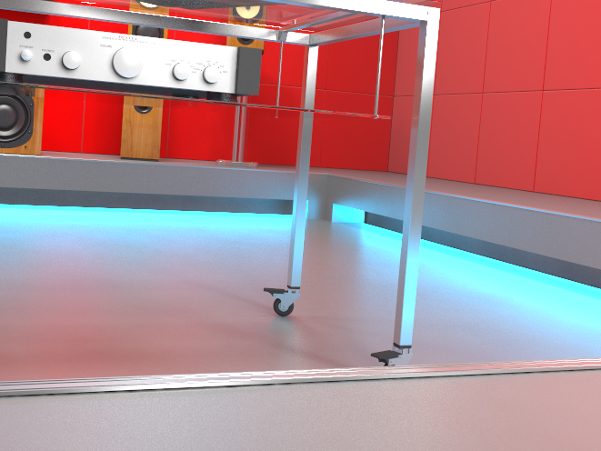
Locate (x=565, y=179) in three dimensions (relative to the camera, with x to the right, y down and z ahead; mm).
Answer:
(1240, -217, 3801)

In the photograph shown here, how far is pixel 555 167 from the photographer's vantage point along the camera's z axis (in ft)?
12.7

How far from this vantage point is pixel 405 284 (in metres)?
1.44

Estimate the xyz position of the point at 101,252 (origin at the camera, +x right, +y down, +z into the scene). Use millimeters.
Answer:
(-667, 89, 2696)

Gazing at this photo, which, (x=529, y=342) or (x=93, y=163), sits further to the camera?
(x=93, y=163)

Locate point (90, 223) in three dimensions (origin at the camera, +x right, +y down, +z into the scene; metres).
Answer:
(-0.90, -0.01, 3.45)

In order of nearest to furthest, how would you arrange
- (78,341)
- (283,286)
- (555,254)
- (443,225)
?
(78,341) < (283,286) < (555,254) < (443,225)

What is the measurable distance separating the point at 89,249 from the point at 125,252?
12 centimetres

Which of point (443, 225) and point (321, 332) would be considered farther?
point (443, 225)

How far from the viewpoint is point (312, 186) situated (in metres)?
4.32

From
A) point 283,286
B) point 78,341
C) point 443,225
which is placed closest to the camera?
point 78,341

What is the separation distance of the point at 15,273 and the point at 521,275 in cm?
172

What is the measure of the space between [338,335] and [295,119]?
11.1 ft

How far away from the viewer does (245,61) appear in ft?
4.29

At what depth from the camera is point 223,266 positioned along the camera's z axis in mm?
2598

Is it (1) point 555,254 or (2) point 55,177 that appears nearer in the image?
(1) point 555,254

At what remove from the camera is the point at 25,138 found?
154 inches

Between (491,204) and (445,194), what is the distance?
0.31 m

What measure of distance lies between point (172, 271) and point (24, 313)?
701 millimetres

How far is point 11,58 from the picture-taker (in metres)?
1.18

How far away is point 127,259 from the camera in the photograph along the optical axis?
2593 millimetres

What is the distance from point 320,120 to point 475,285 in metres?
2.71

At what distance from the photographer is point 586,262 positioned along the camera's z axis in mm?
2543
